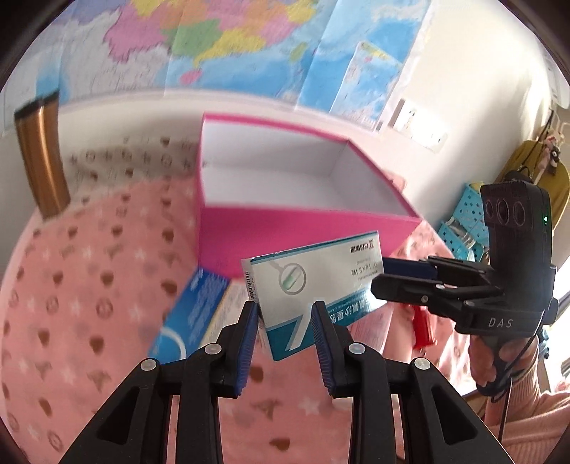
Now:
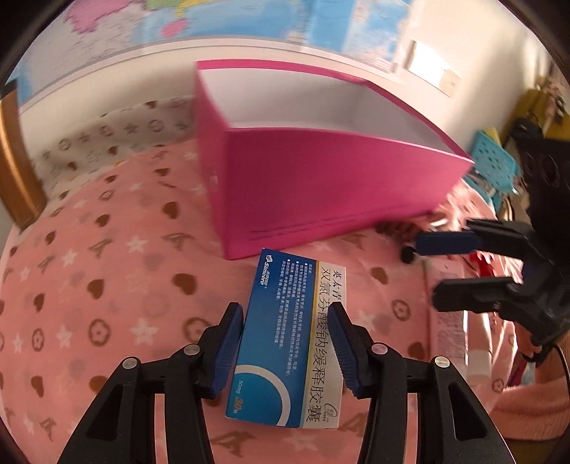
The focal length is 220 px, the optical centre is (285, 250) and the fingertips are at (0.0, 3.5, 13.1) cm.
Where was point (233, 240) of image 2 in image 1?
[205, 268]
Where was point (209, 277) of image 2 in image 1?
[185, 287]
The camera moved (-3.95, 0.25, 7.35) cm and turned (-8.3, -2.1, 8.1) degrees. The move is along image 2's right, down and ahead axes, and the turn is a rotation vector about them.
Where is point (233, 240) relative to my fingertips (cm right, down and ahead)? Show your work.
Same point in image 1: (205, 268)
Lens distortion: too large to triangulate
Estimated depth ≈ 14.4 cm
Right of the camera = (x − centre x) × depth / focal length = (233 − 285) × 14.4 / 220 = -3.4 cm
Down from the camera = (y − centre y) × depth / focal length = (240 − 250) × 14.4 / 220 = -0.7 cm
Offset = (right, down, depth) − fingertips = (-3.4, -0.7, 14.4) − (0.0, 3.5, 13.1) = (-3.4, -4.2, 1.3) cm
Between the fingers? no
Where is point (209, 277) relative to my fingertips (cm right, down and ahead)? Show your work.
Same point in image 1: (185, 287)
Lens distortion: too large to triangulate
Estimated depth ≈ 15.4 cm
Right of the camera ≈ -5.6 cm
Down from the camera ≈ 1.9 cm
Offset = (right, down, depth) − fingertips = (-5.6, 1.9, 15.4) − (0.0, 3.5, 13.1) = (-5.6, -1.6, 2.3) cm
Between the fingers? no
